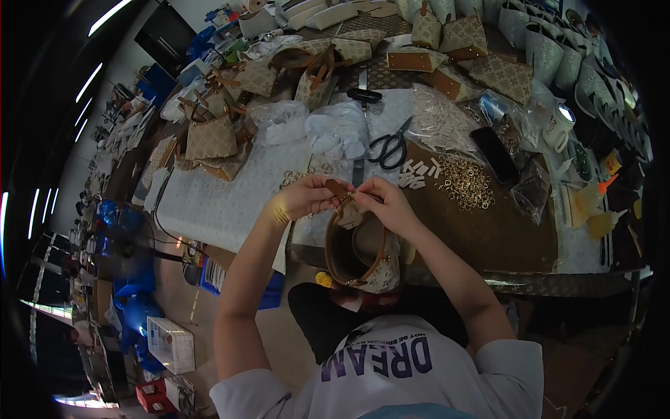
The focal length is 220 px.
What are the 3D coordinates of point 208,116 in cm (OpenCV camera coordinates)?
(-48.0, -39.6, 68.1)

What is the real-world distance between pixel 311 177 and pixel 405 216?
0.592 feet

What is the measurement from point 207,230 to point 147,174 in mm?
991

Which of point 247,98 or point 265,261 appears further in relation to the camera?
point 247,98

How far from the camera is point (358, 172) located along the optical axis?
54.5 centimetres

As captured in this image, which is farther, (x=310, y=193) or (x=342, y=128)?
(x=342, y=128)

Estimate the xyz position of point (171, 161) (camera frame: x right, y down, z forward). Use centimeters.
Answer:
(-91.1, -31.5, 96.1)

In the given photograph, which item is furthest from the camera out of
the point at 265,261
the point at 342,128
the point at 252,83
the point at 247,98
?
the point at 247,98

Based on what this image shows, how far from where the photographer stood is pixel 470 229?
1.335 ft

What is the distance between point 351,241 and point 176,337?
1.84 m

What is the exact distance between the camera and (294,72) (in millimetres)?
671

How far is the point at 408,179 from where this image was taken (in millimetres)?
488

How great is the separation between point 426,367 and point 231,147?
2.441 feet

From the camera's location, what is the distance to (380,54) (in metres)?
0.71

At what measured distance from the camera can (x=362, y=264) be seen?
1.283ft

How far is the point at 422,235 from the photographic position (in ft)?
1.08

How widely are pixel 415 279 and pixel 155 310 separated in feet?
8.52

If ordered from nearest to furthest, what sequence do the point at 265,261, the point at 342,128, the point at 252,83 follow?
the point at 265,261, the point at 342,128, the point at 252,83

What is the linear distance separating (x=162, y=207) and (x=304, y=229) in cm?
82.6

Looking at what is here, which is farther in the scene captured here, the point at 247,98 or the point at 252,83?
the point at 247,98

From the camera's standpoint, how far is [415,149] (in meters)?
0.51

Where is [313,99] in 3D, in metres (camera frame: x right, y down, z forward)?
(-0.054, -0.374, 0.618)

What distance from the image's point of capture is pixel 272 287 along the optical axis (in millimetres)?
1307
